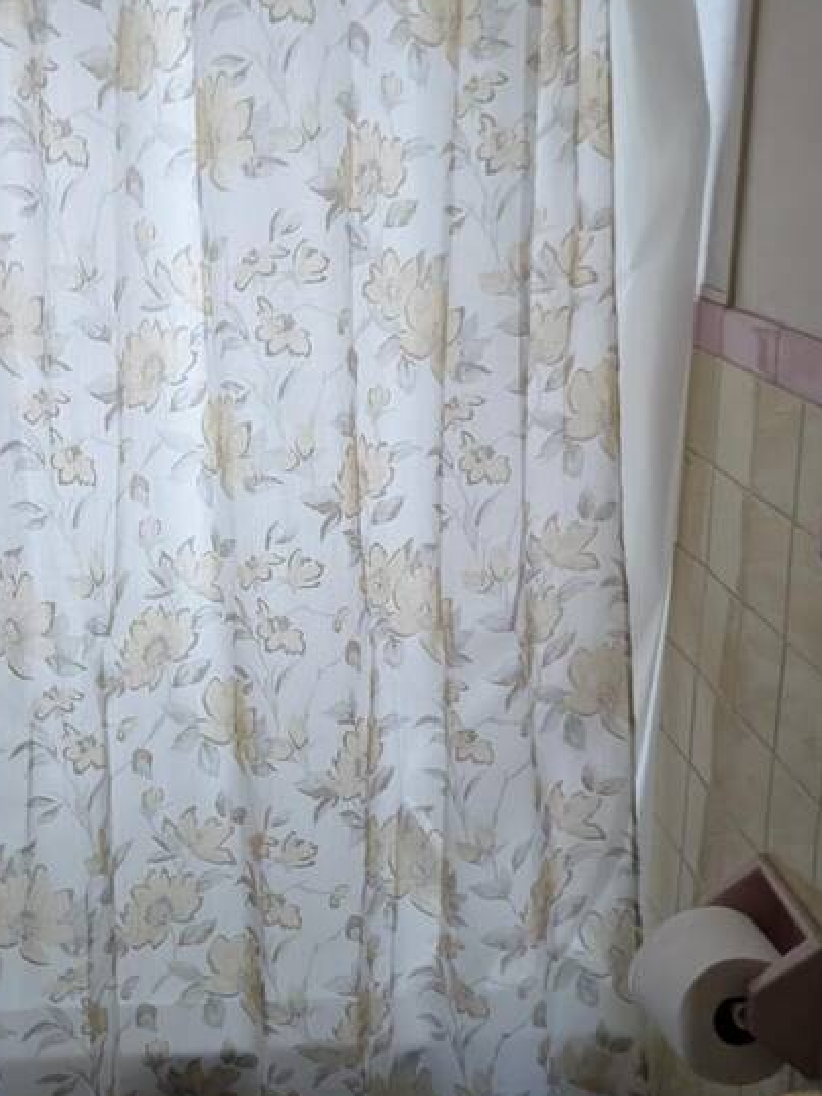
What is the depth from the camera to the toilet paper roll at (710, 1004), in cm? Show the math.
Edges: (716, 904), (716, 1085)
True span across the view ≈ 16.5 cm
Span in the image = 1085 − 904 = 181 px
Focal length ≈ 1420 px
Depth = focal length × true span ÷ span in the image = 1420 × 16.5 ÷ 181 = 129.4 cm
